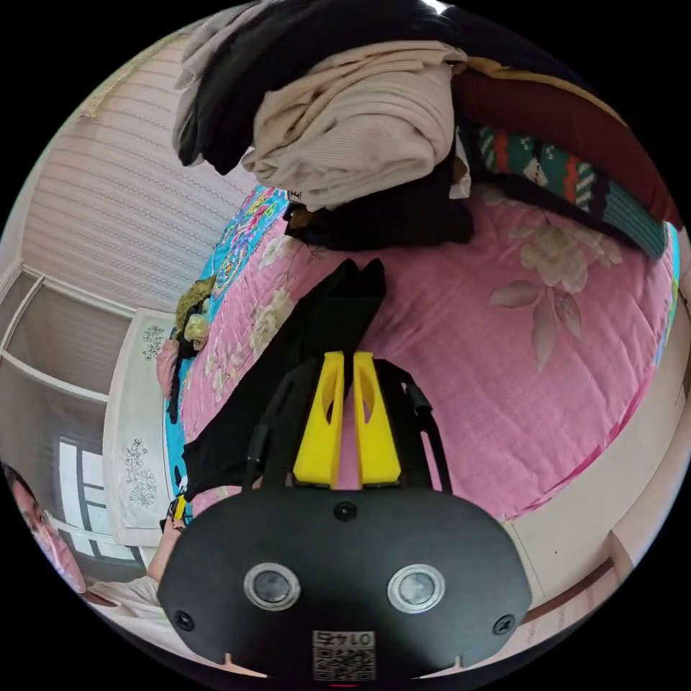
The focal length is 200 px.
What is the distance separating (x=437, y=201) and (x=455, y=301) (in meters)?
0.113

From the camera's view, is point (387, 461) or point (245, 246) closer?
point (387, 461)

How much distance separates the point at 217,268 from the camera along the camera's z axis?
961 millimetres

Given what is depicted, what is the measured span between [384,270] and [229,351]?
50.5cm

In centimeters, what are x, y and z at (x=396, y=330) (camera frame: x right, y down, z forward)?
(5.8, -2.7, 23.0)

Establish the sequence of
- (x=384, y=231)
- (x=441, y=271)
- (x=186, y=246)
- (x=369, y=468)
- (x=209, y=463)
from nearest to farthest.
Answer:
1. (x=369, y=468)
2. (x=441, y=271)
3. (x=384, y=231)
4. (x=209, y=463)
5. (x=186, y=246)

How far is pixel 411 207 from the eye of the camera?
192 millimetres

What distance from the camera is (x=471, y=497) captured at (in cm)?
13.8

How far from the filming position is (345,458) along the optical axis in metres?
0.227

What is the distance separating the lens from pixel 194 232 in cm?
121.2

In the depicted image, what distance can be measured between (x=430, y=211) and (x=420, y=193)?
24 mm

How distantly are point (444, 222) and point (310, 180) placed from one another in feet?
0.555

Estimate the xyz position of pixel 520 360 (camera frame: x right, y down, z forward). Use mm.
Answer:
(157, 7, 143)

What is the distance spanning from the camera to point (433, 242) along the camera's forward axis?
0.724 feet

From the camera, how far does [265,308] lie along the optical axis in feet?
1.483

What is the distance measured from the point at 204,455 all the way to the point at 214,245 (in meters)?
1.704

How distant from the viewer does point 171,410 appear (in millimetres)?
993

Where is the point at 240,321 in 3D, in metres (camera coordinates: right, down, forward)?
(-0.309, -0.093, 0.532)

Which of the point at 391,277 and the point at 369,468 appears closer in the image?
the point at 369,468

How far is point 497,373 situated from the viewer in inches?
6.04

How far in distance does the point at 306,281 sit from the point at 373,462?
1.200ft

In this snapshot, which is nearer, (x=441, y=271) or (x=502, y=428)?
(x=502, y=428)

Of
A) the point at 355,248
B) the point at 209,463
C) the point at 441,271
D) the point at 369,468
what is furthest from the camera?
the point at 209,463
